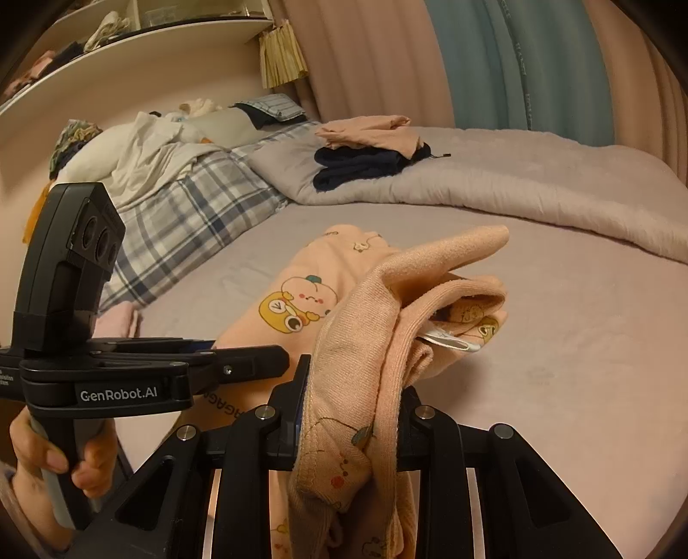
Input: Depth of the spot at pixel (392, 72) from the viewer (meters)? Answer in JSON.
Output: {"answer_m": 0.954}
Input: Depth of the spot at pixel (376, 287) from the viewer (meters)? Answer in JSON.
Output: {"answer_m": 0.082}
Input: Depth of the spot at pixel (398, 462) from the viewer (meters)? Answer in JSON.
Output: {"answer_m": 0.064}
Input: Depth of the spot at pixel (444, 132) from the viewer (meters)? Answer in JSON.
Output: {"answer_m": 0.915}
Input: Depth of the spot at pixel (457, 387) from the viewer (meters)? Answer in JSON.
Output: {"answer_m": 0.238}
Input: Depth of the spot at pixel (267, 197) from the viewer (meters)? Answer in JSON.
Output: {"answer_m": 0.800}
